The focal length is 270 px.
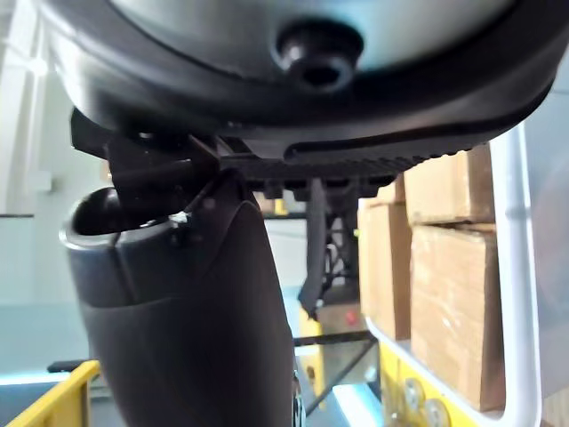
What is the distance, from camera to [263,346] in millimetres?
68

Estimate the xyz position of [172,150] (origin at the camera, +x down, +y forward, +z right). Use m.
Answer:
(-0.016, 0.063, -0.028)

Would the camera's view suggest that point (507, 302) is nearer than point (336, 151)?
No

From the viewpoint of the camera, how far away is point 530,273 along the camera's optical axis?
29.2 cm

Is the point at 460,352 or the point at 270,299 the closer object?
the point at 270,299

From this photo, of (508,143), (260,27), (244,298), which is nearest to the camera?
(260,27)

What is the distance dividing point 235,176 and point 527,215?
1.109 feet

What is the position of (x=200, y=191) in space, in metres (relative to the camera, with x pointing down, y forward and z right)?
(-0.006, 0.064, -0.022)

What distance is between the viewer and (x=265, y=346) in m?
0.069

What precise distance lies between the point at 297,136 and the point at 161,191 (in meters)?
0.034

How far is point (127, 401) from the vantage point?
60mm

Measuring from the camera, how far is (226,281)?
2.38 inches

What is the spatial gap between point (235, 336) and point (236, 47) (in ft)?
0.194

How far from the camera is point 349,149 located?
2.59 inches

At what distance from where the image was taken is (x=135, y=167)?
0.200 feet

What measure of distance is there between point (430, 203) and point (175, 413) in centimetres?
36.9

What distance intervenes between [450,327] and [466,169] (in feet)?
0.696

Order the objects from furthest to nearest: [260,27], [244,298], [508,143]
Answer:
[508,143]
[244,298]
[260,27]

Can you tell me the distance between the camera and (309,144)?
0.064 metres

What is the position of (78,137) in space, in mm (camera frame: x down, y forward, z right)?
(-22, 72, -57)

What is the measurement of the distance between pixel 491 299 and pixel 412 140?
0.337 m

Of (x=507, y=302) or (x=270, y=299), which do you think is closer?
(x=270, y=299)

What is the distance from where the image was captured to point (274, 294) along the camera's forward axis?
75 millimetres
